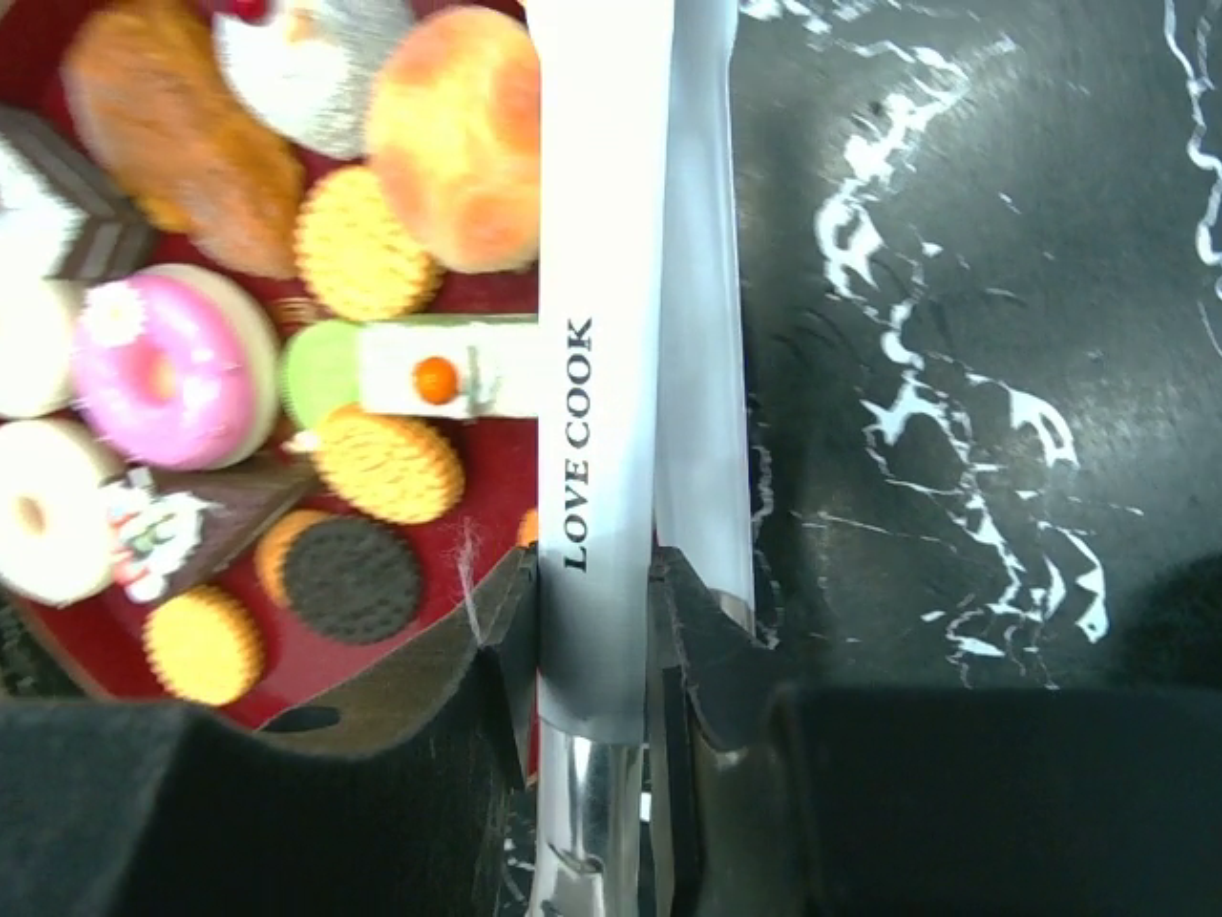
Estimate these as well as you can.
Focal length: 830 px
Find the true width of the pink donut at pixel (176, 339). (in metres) 0.07 m.
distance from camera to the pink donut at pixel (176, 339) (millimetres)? 260 mm.
